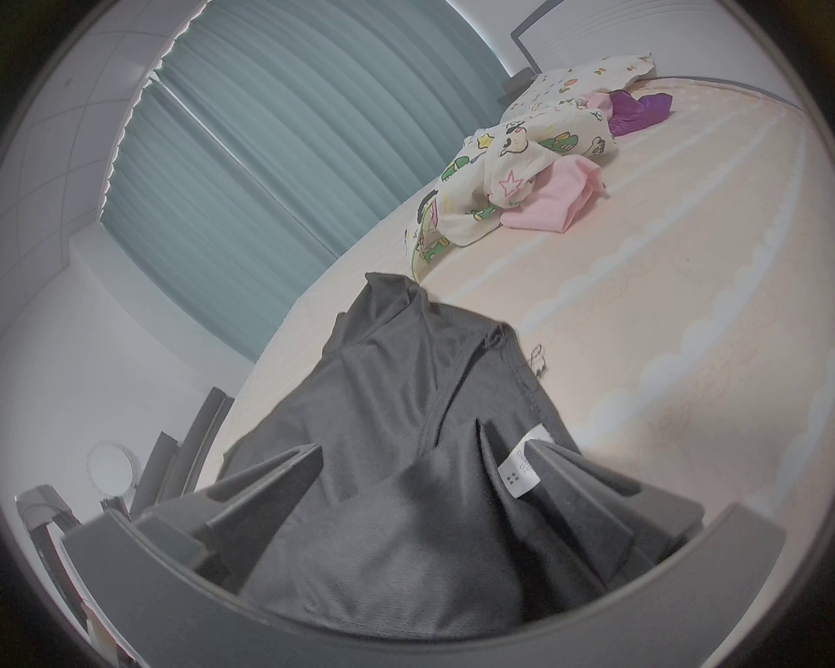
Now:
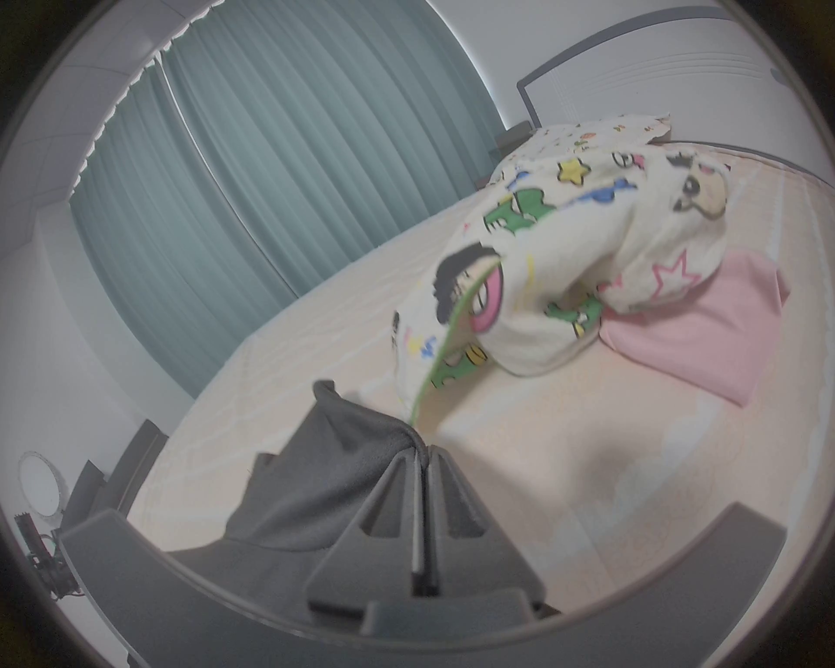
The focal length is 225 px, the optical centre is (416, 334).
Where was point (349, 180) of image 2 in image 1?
[368, 146]
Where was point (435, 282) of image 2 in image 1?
[418, 209]
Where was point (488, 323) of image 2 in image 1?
[436, 221]
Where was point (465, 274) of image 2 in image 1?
[426, 203]
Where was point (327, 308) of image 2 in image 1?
[367, 253]
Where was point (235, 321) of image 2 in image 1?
[284, 288]
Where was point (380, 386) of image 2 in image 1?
[403, 273]
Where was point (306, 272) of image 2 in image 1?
[341, 235]
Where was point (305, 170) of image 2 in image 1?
[327, 145]
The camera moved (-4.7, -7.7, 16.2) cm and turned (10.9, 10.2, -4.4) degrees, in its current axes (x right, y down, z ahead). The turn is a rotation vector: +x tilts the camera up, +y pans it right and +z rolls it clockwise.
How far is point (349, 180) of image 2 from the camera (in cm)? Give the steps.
In image 1: (368, 146)
Lens distortion: too large to triangulate
Depth ≈ 112.1 cm
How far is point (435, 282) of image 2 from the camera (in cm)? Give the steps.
In image 1: (418, 209)
Lens distortion: too large to triangulate
Depth ≈ 12.1 cm
